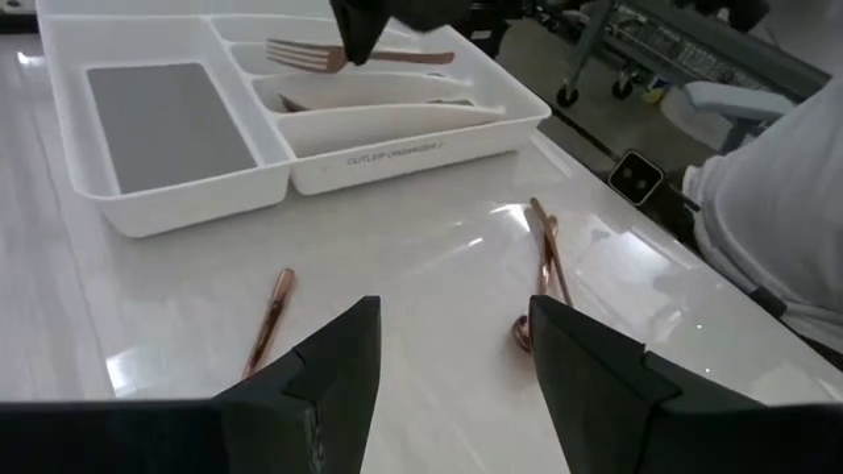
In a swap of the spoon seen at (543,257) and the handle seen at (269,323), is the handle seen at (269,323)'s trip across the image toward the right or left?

right

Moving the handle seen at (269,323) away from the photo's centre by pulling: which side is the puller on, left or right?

left

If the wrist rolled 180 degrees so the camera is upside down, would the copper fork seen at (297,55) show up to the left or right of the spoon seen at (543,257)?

right

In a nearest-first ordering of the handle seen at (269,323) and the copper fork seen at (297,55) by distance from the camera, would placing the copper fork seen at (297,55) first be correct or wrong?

wrong

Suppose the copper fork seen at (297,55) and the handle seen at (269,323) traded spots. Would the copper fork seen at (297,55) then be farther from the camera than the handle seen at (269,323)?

no

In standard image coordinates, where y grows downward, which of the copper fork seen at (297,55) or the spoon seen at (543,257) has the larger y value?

the spoon

